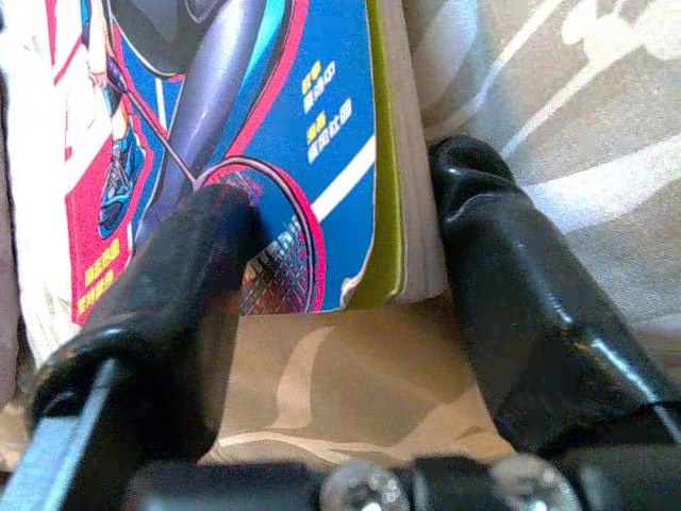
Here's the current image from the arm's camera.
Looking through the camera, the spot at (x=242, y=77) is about 9.9 cm away.
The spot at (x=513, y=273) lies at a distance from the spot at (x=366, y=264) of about 2.4 cm.
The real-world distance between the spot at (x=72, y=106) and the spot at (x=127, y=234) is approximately 6.9 cm.
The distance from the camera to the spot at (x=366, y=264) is 7.5 cm.
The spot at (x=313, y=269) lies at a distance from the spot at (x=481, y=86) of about 4.9 cm.
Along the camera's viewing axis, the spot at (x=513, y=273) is 6.4 cm out.
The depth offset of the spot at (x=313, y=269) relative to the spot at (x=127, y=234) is -5.5 cm.
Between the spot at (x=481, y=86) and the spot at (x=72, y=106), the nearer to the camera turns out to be the spot at (x=481, y=86).
